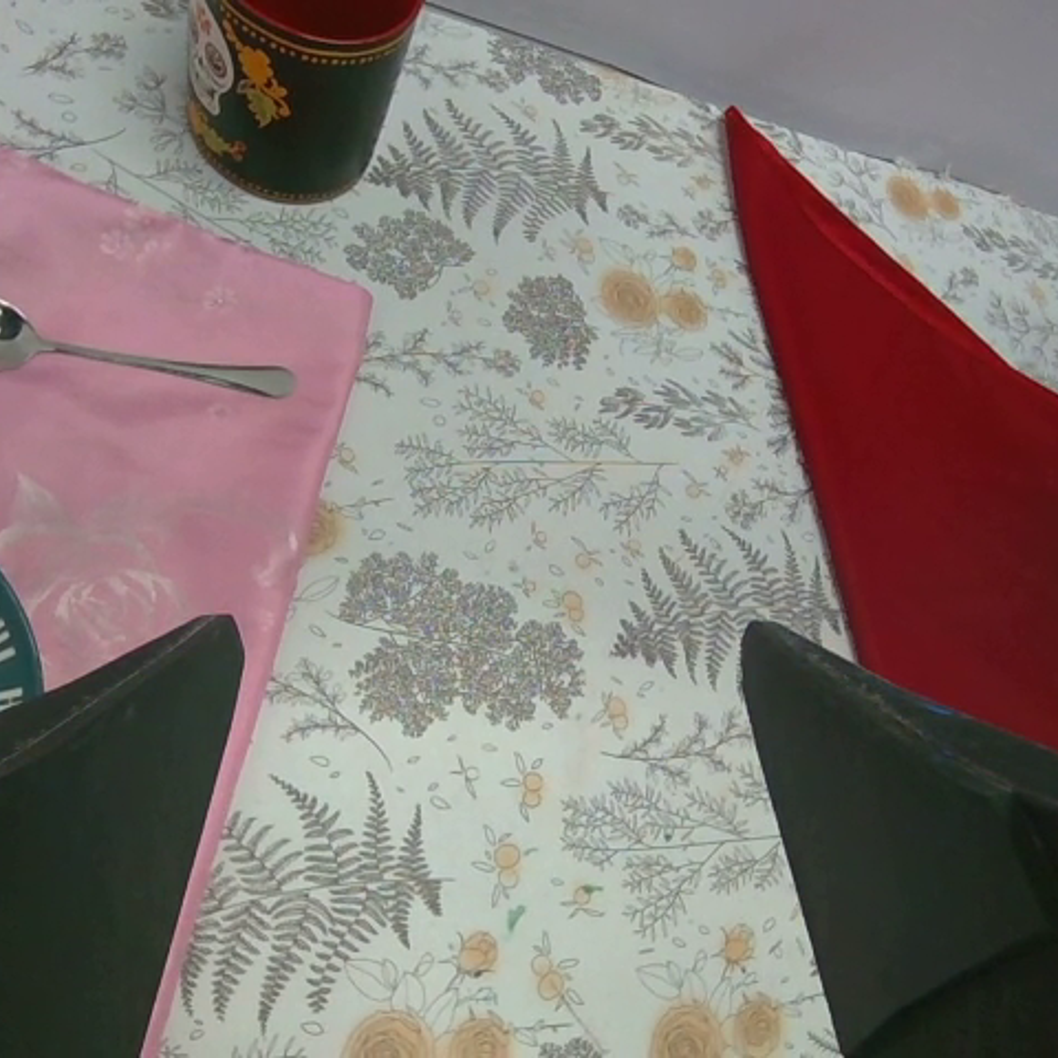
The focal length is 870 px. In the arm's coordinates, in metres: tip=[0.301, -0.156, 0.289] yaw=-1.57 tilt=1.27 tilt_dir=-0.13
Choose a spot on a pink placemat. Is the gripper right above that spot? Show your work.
Pink placemat: pixel (139, 472)
Spot straight below the gripper: (261, 775)
Error right in the image ≈ -0.069 m
Error up in the image ≈ 0.131 m
Image right, in the arm's axes = (cos(yaw), sin(yaw)) = (cos(-1.57), sin(-1.57)) = (0.001, -1.000)
Image up, in the arm's axes = (-sin(yaw), cos(yaw)) = (1.000, 0.001)
Move = error right * image right + error up * image up = -0.069 * (0.001, -1.000) + 0.131 * (1.000, 0.001) = (0.131, 0.069) m
Goal = tip + move = (0.301, -0.156) + (0.131, 0.069) = (0.432, -0.087) m
Distance to move = sqrt(0.131^2 + 0.069^2) = 0.148 m
Lined up (within 0.02 m)? 0.148 >= 0.02, so no
